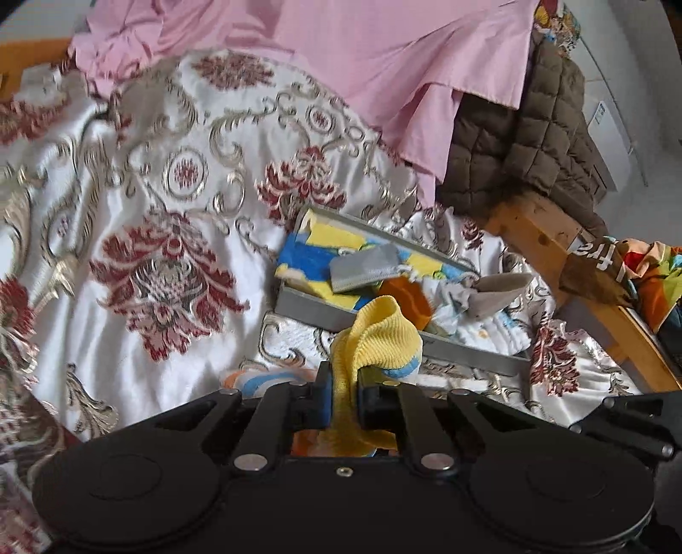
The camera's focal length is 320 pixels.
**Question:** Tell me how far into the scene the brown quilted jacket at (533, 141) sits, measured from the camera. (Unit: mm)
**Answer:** 615 millimeters.

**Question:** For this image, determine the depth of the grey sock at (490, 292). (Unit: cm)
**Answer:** 46.1 centimeters.

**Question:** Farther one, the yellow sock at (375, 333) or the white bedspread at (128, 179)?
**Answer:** The white bedspread.

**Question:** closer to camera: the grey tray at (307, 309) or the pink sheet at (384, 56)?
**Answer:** The grey tray.

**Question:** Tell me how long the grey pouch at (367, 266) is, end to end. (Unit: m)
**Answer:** 0.089 meters.

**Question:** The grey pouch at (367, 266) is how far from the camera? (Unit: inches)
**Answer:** 15.5 inches.

